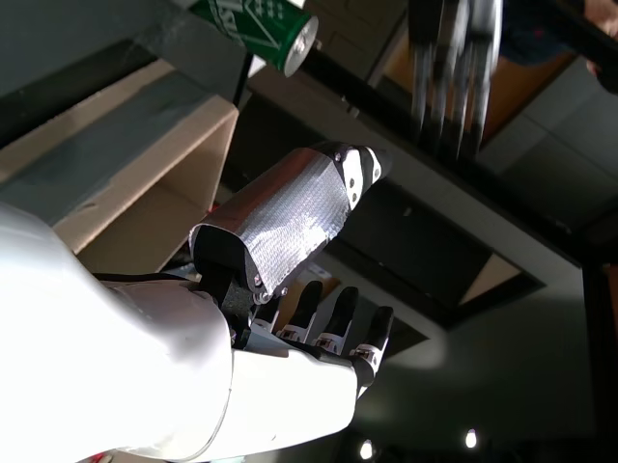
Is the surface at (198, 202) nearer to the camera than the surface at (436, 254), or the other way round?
The surface at (198, 202).

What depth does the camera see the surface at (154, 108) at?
34.1 cm.

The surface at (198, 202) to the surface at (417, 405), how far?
357.0 cm.

